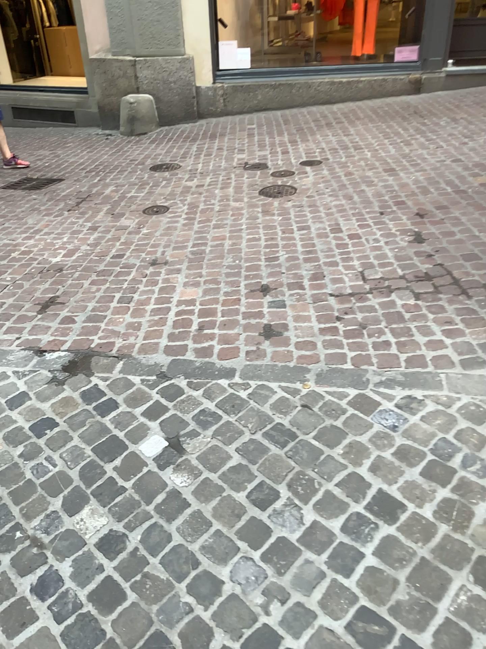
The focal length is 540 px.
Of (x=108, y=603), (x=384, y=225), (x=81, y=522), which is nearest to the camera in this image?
(x=108, y=603)

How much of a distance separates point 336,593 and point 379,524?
241 mm

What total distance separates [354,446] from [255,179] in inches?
120

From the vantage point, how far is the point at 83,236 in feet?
12.0

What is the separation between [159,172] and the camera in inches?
193

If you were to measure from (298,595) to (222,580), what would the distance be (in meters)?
0.21

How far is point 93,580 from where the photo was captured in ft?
4.87

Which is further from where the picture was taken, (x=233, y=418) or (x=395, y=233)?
(x=395, y=233)

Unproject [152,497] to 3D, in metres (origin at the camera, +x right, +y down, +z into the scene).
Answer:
(-0.28, 0.57, 1.69)

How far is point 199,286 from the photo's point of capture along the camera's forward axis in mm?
2834

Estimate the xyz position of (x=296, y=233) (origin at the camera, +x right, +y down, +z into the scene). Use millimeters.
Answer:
(339, -526, 3357)

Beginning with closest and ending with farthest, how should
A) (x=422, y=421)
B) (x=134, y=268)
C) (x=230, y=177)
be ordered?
1. (x=422, y=421)
2. (x=134, y=268)
3. (x=230, y=177)

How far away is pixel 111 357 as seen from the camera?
7.62 feet

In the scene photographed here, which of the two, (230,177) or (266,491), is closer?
(266,491)

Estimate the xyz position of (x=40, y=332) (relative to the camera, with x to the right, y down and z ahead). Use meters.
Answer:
(-0.96, 0.07, 2.55)

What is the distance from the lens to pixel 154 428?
6.35 ft

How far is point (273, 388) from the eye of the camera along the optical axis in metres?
2.06

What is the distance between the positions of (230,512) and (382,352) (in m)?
0.94

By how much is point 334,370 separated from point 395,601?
3.00 feet

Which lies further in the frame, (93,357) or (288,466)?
(93,357)

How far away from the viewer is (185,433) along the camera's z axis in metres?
1.90

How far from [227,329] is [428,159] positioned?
290 cm

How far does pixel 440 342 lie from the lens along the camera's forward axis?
7.24 feet
